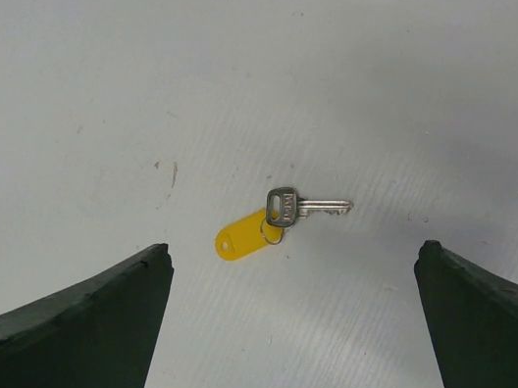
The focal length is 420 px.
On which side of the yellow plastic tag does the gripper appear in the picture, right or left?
Right

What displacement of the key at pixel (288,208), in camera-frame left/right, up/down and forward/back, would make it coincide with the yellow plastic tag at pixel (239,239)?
Left by 3.1cm, then down by 2.0cm, then forward by 1.2cm

